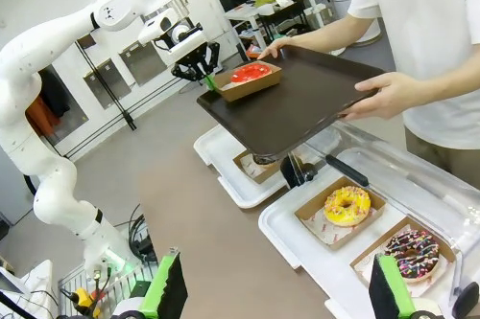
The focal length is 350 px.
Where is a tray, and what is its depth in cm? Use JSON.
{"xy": [276, 118], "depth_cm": 64.1}
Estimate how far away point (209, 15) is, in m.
4.263
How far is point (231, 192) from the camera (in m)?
0.862
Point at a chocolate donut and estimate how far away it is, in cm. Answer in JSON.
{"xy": [413, 247], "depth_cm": 52.5}
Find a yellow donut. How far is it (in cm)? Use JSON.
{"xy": [348, 206], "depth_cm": 67.6}
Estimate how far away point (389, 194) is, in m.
0.653
